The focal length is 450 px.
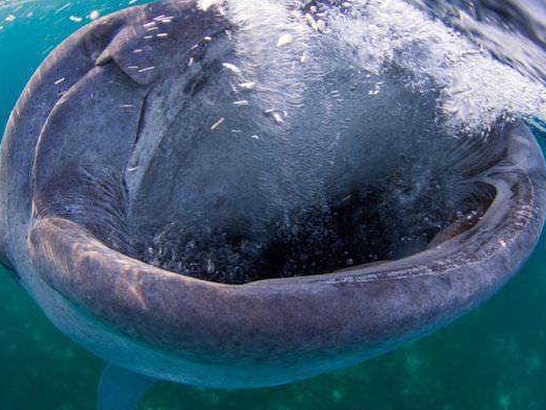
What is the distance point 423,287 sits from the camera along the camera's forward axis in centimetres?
109

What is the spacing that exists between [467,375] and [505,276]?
7.45 meters

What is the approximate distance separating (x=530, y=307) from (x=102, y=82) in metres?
10.5

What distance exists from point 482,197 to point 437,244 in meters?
0.42

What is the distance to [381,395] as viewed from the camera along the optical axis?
718 centimetres

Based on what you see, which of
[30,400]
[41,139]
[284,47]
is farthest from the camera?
[30,400]

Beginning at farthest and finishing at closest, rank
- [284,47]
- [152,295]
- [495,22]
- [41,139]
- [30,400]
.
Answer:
1. [30,400]
2. [495,22]
3. [284,47]
4. [41,139]
5. [152,295]

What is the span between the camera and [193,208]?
1.81 meters

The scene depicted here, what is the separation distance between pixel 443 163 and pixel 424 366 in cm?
641

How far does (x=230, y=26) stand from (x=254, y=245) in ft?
3.11

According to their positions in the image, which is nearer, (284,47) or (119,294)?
(119,294)

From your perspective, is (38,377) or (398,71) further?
(38,377)

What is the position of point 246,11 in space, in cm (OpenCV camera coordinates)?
(-12, -85, 196)

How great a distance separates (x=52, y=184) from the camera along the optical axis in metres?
1.42

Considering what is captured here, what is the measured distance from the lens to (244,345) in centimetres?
96

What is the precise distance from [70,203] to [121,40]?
2.16 ft

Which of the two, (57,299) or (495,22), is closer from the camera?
(57,299)

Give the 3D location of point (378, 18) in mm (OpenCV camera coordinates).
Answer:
(796, -1404, 3333)

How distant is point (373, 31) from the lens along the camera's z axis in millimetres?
2567

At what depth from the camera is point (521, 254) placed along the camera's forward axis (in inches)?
56.0

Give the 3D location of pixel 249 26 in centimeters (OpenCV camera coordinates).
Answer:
(-10, -75, 188)

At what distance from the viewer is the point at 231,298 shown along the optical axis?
3.15ft

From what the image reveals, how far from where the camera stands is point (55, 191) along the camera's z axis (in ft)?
4.52
